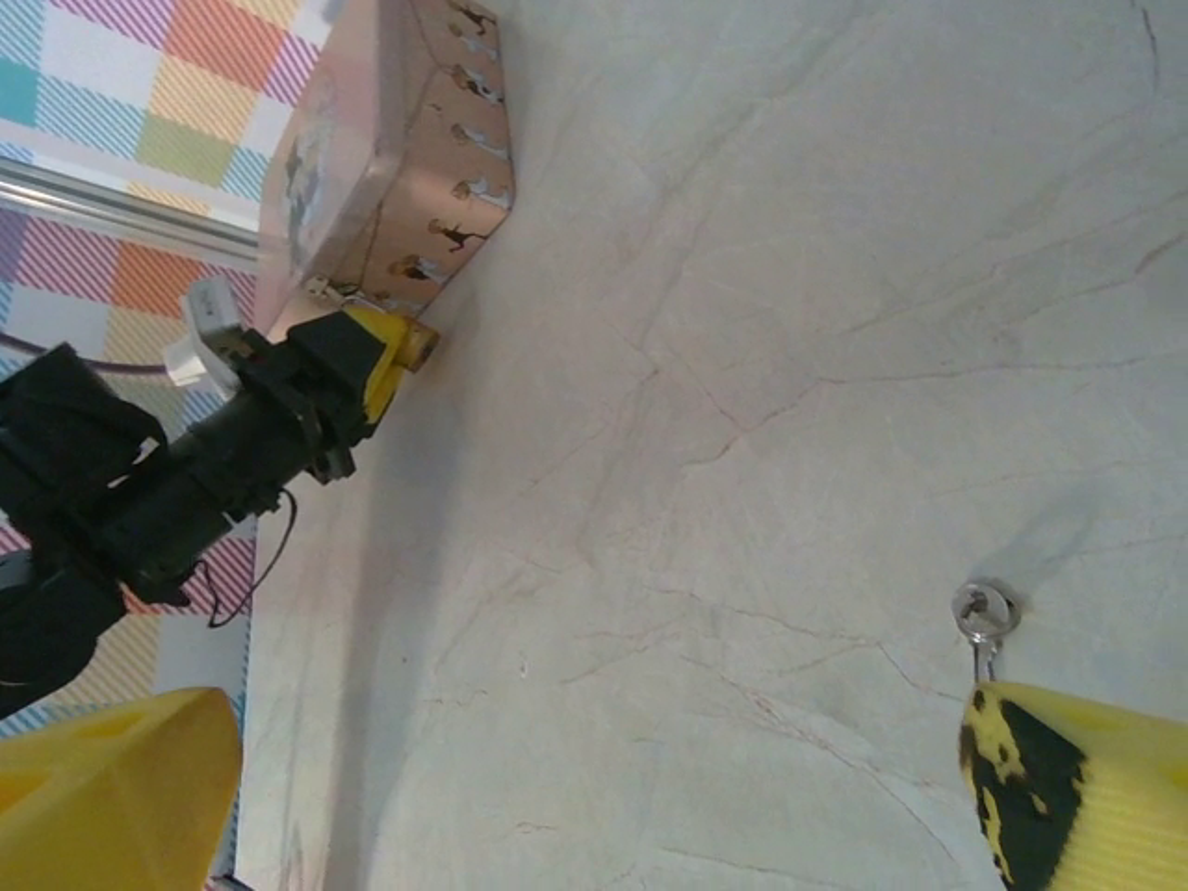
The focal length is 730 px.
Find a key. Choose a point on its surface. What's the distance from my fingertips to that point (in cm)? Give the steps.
Where the fingertips would meet: at (596, 723), depth ≈ 9.3 cm
Key: at (981, 617), depth ≈ 19.3 cm
Ahead = object depth - fingertip depth = 19.3 - 9.3 = 10.0 cm
Right of the fingertips ≈ 10.4 cm
Down from the fingertips ≈ 1.0 cm
Total distance = √(ahead² + right² + down²) = √(10.0² + 10.4² + 1.0²) = 14.5 cm
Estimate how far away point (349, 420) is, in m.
0.419
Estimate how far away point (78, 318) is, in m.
0.808
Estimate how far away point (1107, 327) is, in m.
0.180
